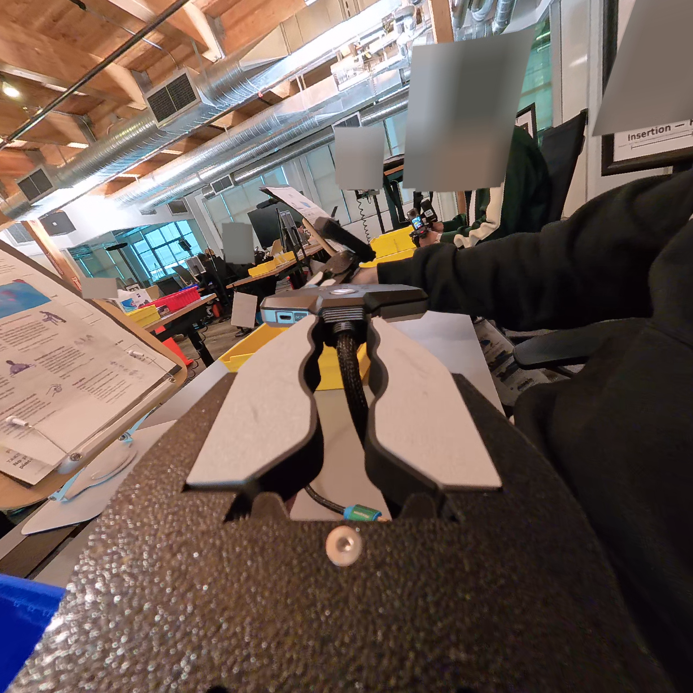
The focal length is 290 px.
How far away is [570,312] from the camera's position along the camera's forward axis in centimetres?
38.4

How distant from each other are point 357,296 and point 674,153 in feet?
2.350

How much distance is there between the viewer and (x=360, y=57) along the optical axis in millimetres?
4421

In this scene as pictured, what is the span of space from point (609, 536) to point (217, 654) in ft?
0.931

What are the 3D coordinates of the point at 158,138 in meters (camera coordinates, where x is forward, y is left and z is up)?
(3.670, 2.376, 2.622)

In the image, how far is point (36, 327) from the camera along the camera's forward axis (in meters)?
0.463

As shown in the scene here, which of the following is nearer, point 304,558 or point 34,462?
point 304,558

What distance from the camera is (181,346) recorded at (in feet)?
15.664

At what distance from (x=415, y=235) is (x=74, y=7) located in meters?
4.119

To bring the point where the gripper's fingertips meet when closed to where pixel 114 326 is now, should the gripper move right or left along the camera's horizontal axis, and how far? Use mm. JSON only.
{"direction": "left", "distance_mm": 445}

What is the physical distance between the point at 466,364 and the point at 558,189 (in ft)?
3.210

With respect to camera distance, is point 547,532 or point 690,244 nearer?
point 547,532

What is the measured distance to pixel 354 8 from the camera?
2.712 metres

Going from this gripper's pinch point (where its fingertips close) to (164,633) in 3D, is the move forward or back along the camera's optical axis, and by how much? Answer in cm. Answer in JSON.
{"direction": "back", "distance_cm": 10.3}

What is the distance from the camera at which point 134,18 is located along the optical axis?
298.6cm

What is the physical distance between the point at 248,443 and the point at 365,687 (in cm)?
4.7

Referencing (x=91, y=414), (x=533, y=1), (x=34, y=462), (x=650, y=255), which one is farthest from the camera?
(x=533, y=1)

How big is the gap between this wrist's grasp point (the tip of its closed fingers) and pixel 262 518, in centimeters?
9.9

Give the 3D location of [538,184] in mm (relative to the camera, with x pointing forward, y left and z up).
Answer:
(1029, -679, 572)

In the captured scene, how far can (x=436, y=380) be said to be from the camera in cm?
9.0

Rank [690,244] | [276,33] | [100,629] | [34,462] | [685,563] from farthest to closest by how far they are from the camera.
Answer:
1. [276,33]
2. [34,462]
3. [690,244]
4. [685,563]
5. [100,629]

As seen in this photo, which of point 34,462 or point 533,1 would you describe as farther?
point 533,1

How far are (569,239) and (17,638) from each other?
69.6 centimetres

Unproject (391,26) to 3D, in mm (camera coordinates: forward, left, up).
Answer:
(4023, -617, 4427)

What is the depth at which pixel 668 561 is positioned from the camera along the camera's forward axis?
0.583 feet

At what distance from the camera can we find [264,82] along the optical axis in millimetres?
3250

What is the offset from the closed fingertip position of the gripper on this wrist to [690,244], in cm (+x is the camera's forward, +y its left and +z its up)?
(8.7, -27.2, 7.0)
